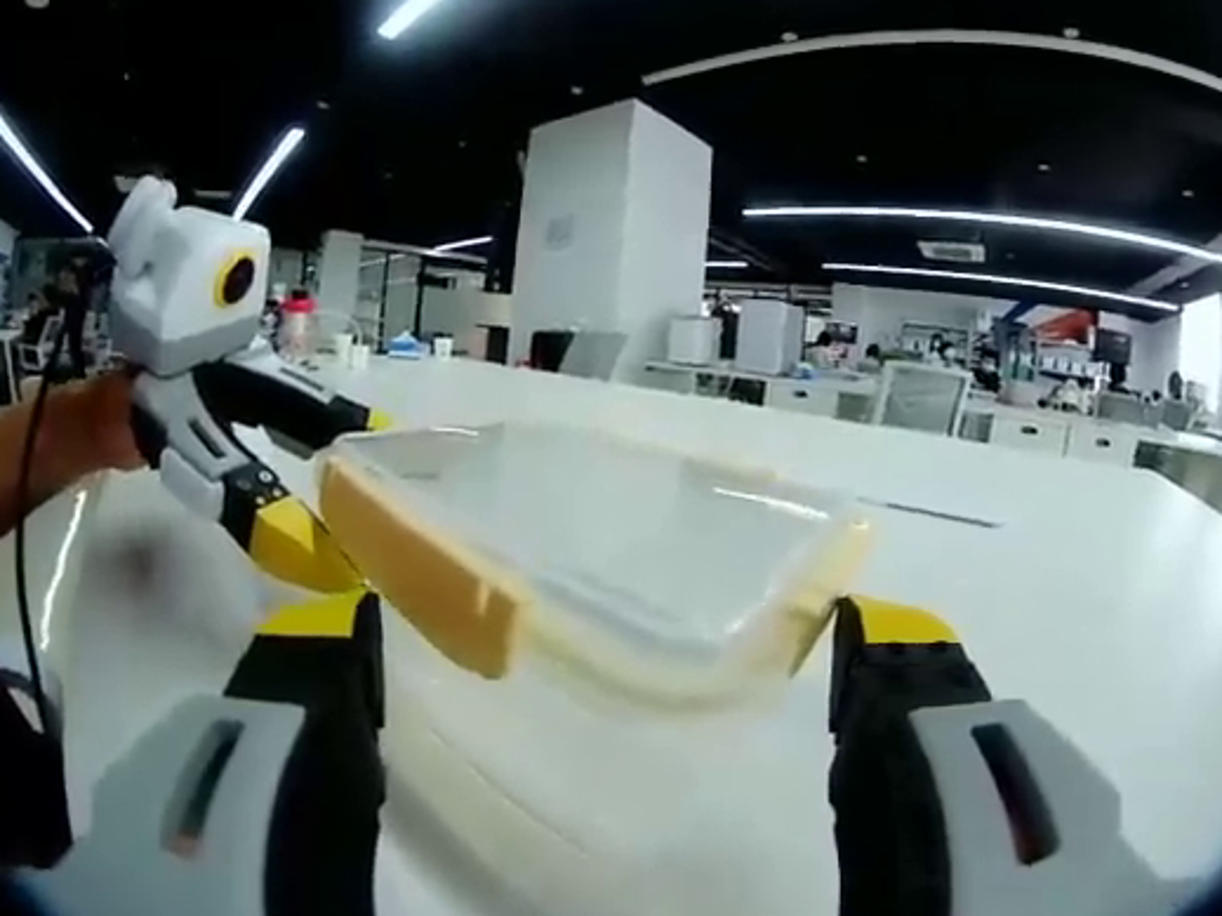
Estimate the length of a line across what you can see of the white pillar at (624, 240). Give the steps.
Real size ≈ 147.7 cm
Edges: (518, 229), (706, 249)
Apparent size = √((706 - 518)² + (249 - 229)²) = 189 px
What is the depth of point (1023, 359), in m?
4.039
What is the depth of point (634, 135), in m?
3.123
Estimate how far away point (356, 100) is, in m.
3.211
